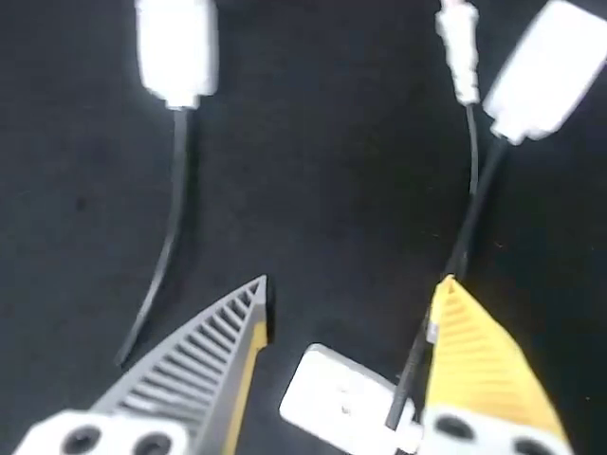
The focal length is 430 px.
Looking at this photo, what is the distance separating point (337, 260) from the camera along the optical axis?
0.648 ft

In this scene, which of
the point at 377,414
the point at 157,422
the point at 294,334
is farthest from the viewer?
the point at 294,334

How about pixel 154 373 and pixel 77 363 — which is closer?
pixel 154 373

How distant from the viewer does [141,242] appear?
0.21 meters

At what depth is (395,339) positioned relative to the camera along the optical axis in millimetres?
191

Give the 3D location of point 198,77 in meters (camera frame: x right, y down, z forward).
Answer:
(-0.044, -0.068, 0.201)

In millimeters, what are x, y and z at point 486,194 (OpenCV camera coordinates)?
(85, -12, 191)

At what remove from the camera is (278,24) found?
21.2 cm

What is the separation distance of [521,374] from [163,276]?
161mm

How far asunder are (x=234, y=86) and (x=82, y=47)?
8.5cm

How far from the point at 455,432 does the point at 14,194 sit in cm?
23.3

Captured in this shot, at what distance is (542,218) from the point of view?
0.613ft

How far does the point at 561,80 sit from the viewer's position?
6.83 inches

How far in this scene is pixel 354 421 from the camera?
0.17 meters

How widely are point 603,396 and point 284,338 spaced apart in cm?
13.6

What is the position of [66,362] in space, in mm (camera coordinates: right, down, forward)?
(-111, 68, 212)

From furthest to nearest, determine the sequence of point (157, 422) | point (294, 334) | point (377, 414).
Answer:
1. point (294, 334)
2. point (377, 414)
3. point (157, 422)

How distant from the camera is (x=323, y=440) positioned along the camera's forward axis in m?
0.19

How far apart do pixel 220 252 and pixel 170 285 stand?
0.03 metres

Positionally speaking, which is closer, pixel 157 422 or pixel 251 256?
pixel 157 422

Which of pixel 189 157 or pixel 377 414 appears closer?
pixel 377 414

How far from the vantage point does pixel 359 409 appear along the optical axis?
0.17 metres

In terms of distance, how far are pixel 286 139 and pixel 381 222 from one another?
5.9 centimetres
